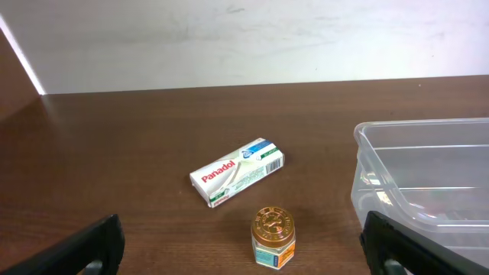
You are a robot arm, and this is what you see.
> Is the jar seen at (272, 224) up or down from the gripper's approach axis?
It's down.
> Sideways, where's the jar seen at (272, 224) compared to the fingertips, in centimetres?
Close to 2.5cm right.
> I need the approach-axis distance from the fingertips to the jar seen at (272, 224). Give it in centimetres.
9.6cm or so.
